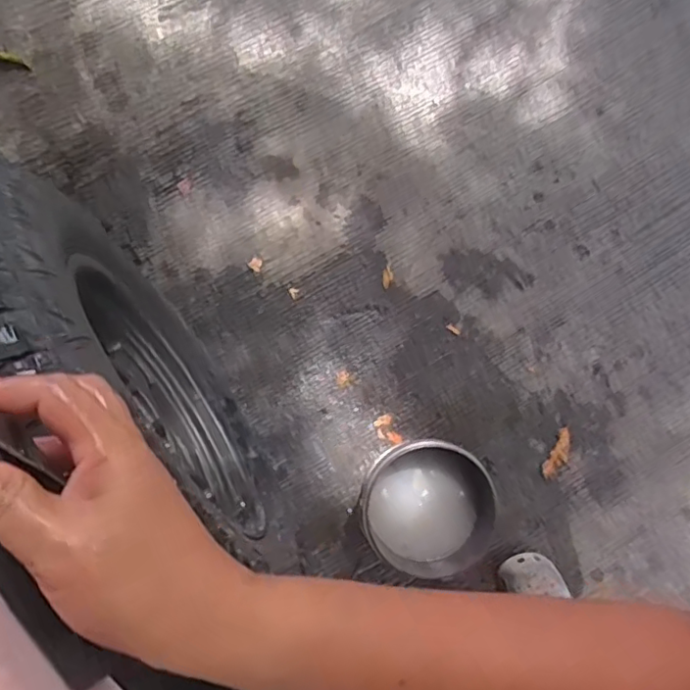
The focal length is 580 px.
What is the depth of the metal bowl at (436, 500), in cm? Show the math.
Edge pixels: (427, 439), (427, 580)
Actual size: about 24.8 cm
Size in the image = 580 - 439 = 141 px
Distance = focal length * actual size / size in the image = 580 * 24.8 / 141 = 102.0 cm
